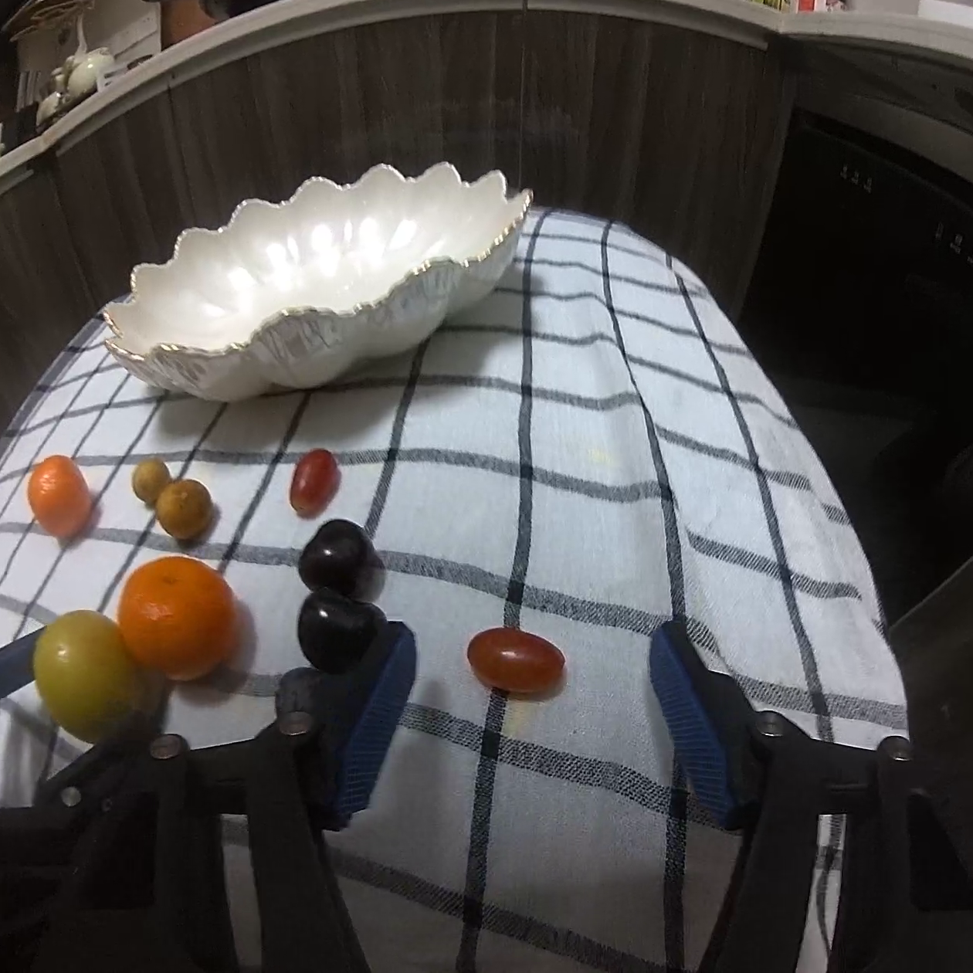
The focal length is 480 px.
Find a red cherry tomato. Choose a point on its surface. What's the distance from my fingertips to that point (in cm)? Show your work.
Where the fingertips would meet: at (536, 634), depth ≈ 12.9 cm
Red cherry tomato: at (517, 661), depth ≈ 13.2 cm
Ahead = object depth - fingertip depth = 13.2 - 12.9 = 0.3 cm
Right of the fingertips ≈ -0.5 cm
Down from the fingertips ≈ 0.9 cm
Straight-line distance = sqrt(ahead^2 + right^2 + down^2) = sqrt(0.3^2 + (-0.5)^2 + 0.9^2) = 1.1 cm
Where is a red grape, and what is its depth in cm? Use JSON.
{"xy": [312, 479], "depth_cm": 17.9}
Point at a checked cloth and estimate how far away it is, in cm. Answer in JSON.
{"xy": [604, 433], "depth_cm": 20.5}
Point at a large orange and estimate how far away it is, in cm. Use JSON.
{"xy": [177, 616], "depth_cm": 11.4}
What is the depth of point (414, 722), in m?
0.13
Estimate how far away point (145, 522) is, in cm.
17.6
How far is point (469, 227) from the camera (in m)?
0.29
